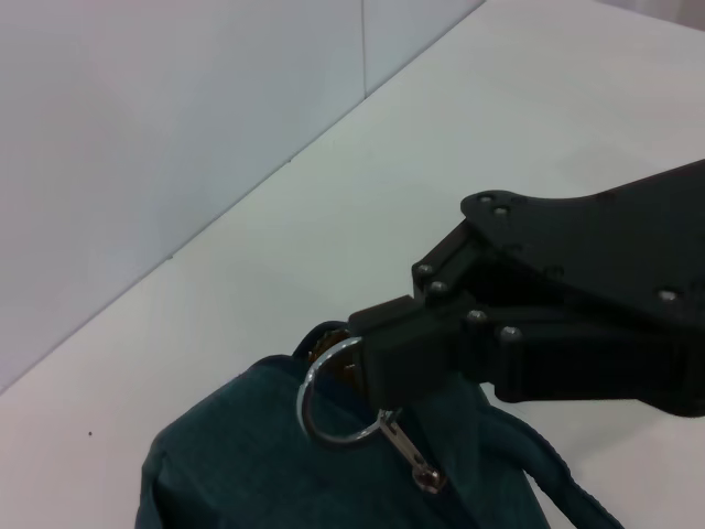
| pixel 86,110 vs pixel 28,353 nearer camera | pixel 86,110 |
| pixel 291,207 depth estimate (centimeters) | 51 |
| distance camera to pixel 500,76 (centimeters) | 60 |
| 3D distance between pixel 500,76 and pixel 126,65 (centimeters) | 35 |
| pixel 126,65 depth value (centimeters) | 37 |
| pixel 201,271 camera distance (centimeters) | 47 |
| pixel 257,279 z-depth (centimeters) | 47 |
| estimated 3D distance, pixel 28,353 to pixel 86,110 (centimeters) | 16 |
